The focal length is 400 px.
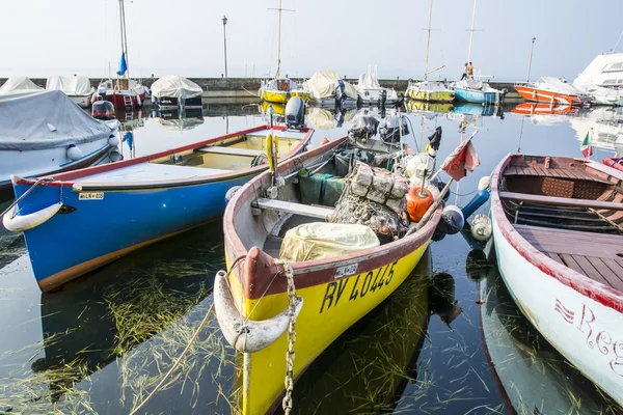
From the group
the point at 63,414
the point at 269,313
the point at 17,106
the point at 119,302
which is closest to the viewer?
the point at 269,313

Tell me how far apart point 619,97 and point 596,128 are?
2123cm

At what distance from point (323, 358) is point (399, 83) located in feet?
166

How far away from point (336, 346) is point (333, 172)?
509cm

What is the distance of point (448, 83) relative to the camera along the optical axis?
46094mm

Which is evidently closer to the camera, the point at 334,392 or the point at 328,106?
the point at 334,392

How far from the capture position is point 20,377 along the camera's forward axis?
412cm

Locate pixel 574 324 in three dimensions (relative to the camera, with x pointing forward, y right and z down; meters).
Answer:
(3.78, 2.51, 1.12)

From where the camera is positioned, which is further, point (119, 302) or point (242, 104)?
point (242, 104)

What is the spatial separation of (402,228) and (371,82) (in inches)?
1447

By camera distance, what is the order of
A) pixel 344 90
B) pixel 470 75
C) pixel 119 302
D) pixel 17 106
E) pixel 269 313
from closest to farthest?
pixel 269 313, pixel 119 302, pixel 17 106, pixel 344 90, pixel 470 75

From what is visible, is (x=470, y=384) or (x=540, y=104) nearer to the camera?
(x=470, y=384)

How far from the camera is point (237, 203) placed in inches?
195

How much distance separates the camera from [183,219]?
276 inches

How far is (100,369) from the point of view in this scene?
14.1 ft

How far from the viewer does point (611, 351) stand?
339 cm

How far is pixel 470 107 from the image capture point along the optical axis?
3750cm

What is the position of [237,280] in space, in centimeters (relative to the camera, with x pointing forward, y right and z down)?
(328, -61, 61)

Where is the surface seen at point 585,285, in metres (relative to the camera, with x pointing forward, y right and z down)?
(3.53, 2.44, 0.70)

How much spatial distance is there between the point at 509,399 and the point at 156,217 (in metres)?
5.48

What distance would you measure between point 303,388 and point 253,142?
8673 mm

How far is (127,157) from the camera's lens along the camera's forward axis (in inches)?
575

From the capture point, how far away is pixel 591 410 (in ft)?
12.5
